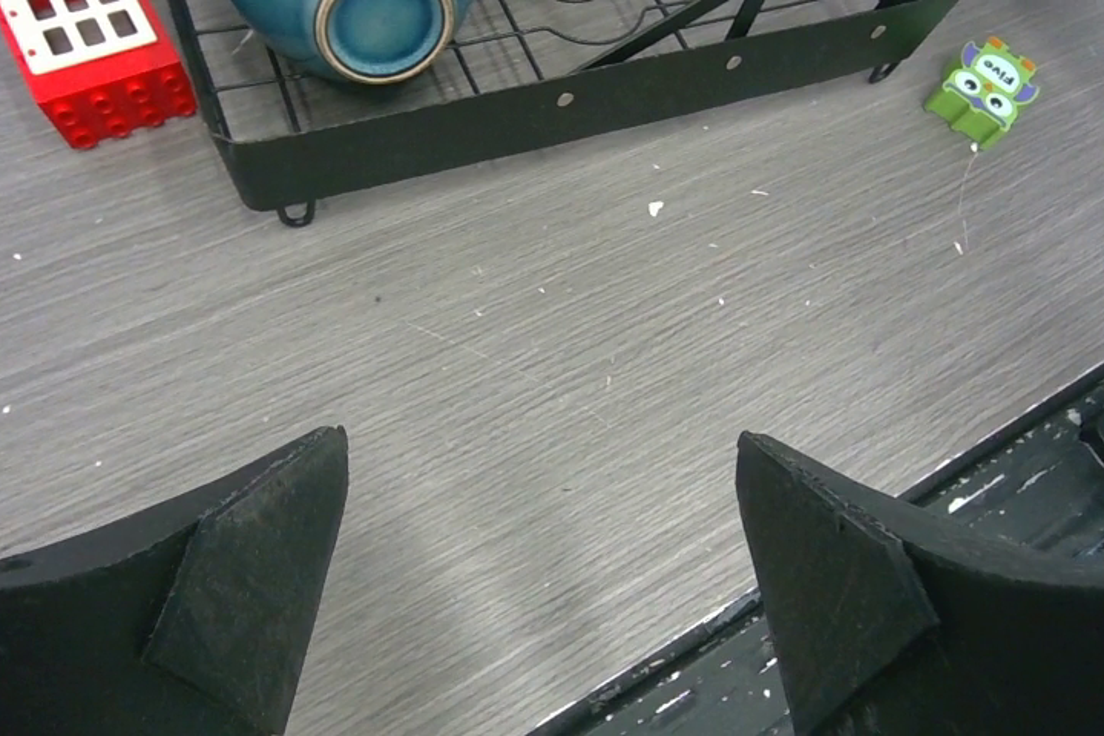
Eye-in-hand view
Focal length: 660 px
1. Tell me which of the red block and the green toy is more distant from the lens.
The green toy.
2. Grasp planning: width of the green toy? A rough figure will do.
Approximately 5 centimeters.
